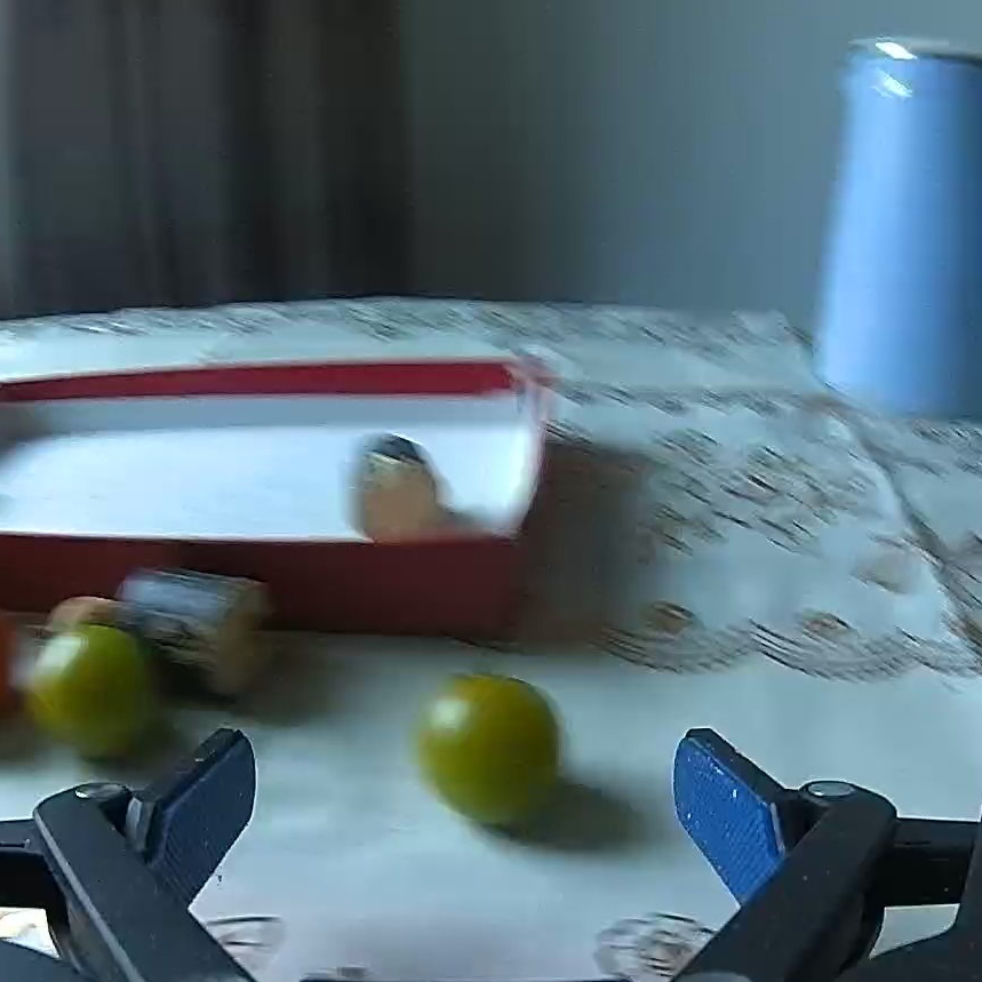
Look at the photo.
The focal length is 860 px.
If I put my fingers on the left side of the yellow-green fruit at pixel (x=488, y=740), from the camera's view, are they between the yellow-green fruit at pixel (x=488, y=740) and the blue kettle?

no

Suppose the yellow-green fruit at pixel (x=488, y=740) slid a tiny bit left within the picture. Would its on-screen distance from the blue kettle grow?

yes

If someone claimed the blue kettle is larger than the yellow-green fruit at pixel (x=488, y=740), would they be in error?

no

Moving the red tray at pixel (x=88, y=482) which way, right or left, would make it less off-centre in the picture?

right

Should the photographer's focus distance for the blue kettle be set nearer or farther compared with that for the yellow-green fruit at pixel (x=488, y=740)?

farther

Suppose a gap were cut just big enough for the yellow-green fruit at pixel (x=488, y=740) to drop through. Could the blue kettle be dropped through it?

no

